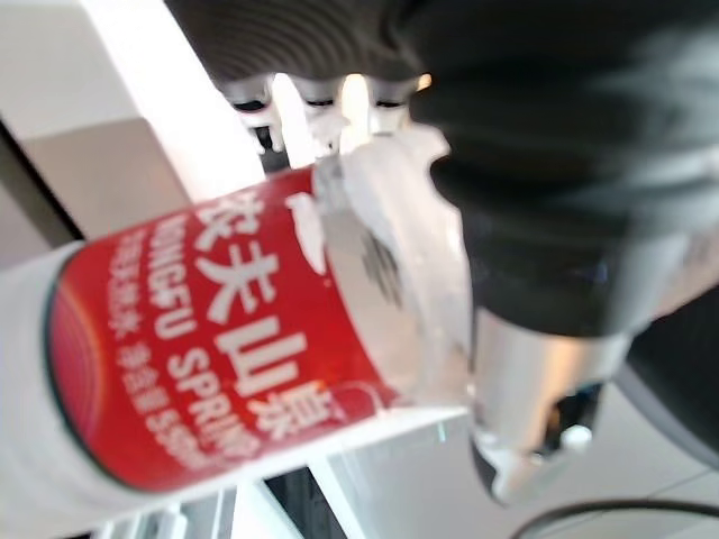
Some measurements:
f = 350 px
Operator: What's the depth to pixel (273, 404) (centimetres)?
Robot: roughly 7.8 cm
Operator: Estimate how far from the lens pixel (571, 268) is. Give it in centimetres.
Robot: roughly 5.8 cm
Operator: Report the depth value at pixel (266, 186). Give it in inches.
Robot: roughly 3.4 in
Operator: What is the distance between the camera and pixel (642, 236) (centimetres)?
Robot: roughly 5.3 cm
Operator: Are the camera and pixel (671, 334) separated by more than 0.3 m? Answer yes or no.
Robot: no
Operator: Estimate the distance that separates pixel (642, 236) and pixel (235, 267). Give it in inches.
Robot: roughly 2.9 in
